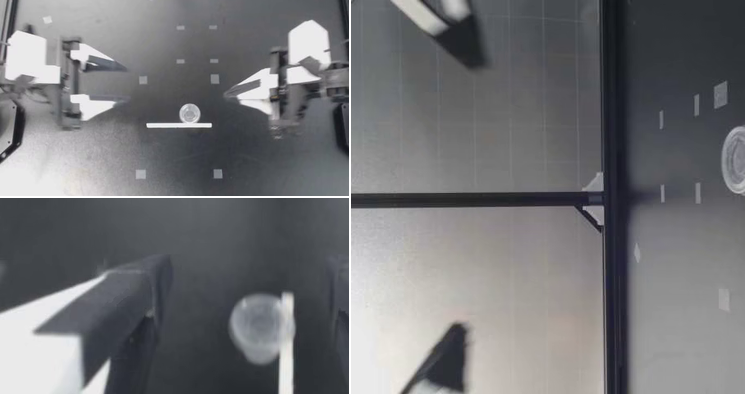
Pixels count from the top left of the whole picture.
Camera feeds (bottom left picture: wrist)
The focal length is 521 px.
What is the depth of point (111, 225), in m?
0.48
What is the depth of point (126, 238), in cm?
47.1
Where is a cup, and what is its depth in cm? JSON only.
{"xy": [260, 327], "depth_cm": 37.9}
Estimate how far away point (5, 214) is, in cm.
49.4
